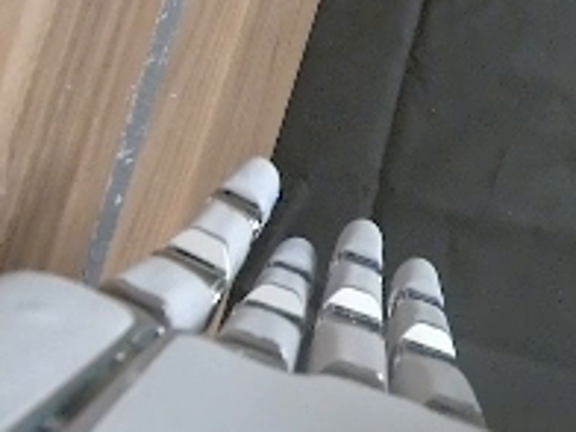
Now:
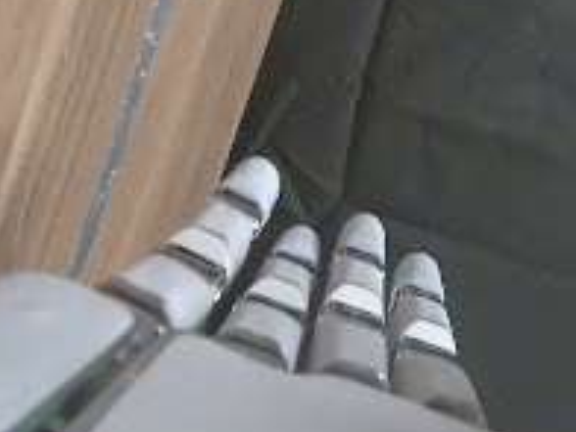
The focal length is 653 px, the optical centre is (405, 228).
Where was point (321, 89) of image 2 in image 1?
[334, 193]
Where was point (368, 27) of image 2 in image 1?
[381, 124]
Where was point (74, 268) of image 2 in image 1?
out of view
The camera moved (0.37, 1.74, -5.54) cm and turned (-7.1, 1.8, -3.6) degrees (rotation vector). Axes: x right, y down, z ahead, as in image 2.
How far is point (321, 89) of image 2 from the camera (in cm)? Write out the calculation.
Same point in image 1: (334, 193)
Lens distortion: small, but non-square pixels can throw off triangulation
Depth ≈ 57.4 cm
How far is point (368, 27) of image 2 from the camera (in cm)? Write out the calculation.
Same point in image 1: (381, 124)
Lens distortion: small, but non-square pixels can throw off triangulation
Depth ≈ 56.9 cm
